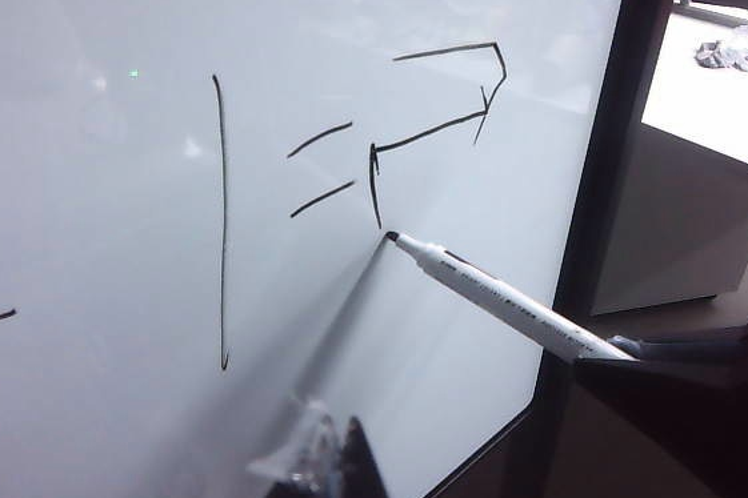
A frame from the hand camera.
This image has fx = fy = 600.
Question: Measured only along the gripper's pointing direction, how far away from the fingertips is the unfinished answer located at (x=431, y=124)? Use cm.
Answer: 20.4 centimetres

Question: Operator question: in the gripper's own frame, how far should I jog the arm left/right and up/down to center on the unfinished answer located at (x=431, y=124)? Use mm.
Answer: right 24 millimetres; down 29 millimetres

